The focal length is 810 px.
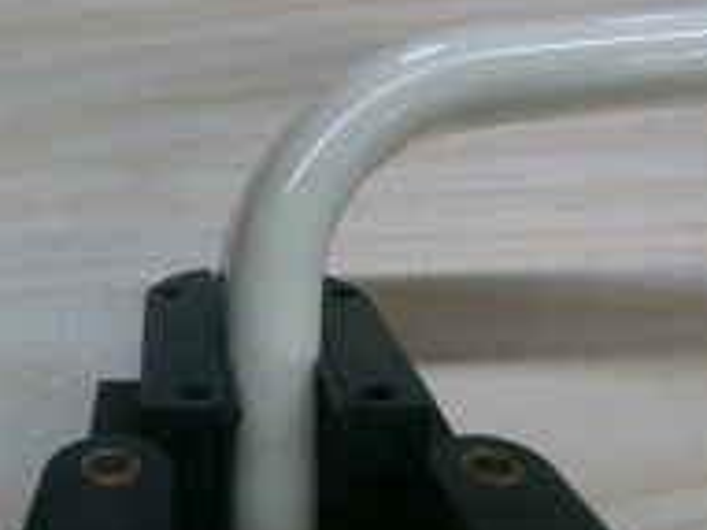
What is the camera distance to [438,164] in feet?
0.490

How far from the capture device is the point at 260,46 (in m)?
0.148

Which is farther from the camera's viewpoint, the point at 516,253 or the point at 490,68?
the point at 516,253

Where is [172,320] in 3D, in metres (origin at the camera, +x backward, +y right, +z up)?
(-0.090, -0.021, -0.006)

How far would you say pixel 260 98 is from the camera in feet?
0.473

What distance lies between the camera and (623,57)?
0.094m

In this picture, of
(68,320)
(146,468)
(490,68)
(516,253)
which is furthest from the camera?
(516,253)

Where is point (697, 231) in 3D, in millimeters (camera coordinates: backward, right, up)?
(-159, 60, 6)

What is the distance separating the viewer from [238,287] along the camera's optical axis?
0.087 m

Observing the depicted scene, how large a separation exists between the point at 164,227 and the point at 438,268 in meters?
0.047

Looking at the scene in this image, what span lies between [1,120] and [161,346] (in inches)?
2.70

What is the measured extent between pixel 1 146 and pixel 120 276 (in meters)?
0.031

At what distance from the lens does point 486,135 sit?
154mm

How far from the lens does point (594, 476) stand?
0.453ft

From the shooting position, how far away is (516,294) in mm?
145

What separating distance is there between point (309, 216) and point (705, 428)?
9.1 centimetres

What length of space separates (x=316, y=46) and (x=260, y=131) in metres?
0.021

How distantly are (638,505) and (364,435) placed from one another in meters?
0.078

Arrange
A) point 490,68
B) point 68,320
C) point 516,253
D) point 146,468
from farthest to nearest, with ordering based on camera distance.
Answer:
point 516,253
point 68,320
point 490,68
point 146,468

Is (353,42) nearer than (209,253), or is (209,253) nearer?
(209,253)

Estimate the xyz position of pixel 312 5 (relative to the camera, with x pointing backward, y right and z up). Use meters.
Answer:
(-0.153, -0.008, 0.049)

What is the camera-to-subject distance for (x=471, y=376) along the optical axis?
0.138 meters
